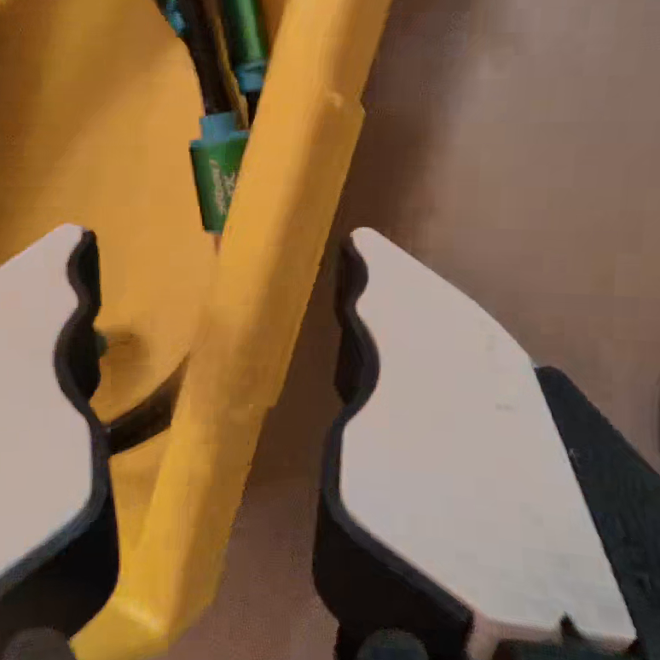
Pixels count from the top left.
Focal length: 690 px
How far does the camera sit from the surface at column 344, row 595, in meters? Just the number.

0.077

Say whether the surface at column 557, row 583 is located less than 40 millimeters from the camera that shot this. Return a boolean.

False

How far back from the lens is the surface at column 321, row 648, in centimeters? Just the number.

21.9

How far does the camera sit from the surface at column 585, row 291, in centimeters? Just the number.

18.5

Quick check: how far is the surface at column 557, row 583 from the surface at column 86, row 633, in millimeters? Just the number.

129

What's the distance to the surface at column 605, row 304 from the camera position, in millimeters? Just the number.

184

